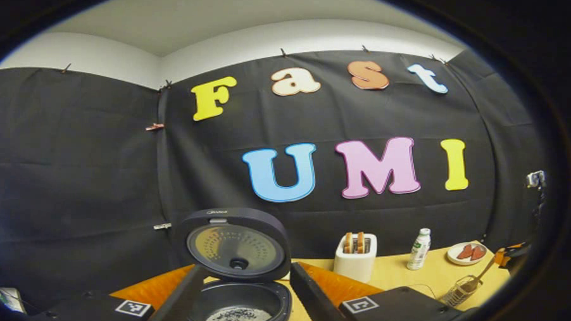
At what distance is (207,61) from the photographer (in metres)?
1.24

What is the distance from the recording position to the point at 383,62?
2.819ft

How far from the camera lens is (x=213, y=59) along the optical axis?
1.23m

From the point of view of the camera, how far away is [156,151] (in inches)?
41.08

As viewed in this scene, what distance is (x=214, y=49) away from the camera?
1.25 meters

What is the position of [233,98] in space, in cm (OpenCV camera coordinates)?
(-26.3, -39.0, 103.1)

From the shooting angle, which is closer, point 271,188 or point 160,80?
point 271,188

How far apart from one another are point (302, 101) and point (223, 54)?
2.511 ft

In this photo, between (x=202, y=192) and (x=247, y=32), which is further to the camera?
(x=247, y=32)

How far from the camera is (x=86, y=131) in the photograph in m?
0.62

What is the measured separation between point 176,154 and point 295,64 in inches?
35.31

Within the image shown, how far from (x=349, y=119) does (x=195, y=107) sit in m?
0.85

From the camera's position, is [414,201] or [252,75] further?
[252,75]

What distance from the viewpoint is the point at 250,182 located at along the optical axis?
956 mm

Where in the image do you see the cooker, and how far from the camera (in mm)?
(238, 310), 363 mm

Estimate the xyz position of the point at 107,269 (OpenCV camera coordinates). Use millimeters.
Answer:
(-829, 577, 540)

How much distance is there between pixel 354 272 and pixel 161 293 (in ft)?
1.96

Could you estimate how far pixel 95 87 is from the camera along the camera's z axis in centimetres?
68.1
